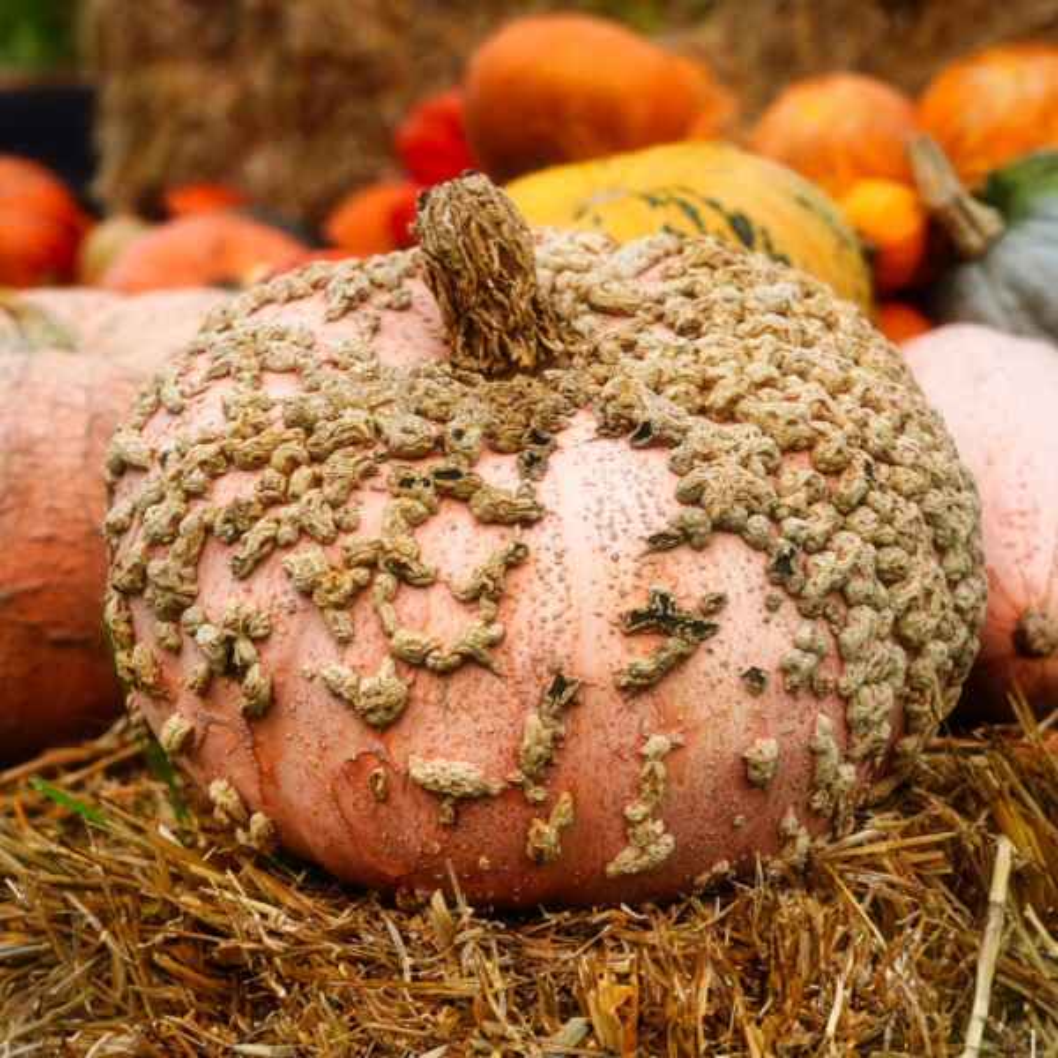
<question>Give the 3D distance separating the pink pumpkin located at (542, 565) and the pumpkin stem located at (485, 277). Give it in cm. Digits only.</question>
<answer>12.4</answer>
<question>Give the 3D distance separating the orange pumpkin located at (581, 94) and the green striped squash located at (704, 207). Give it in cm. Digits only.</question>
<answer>40.1</answer>
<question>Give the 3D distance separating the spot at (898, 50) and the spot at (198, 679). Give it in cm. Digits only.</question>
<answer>105.2</answer>
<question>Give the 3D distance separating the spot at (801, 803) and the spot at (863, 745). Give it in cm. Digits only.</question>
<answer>3.3</answer>
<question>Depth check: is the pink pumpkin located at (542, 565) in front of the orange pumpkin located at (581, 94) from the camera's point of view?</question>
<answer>Yes.</answer>
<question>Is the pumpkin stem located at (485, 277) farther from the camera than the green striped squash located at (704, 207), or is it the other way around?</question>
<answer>green striped squash</answer>
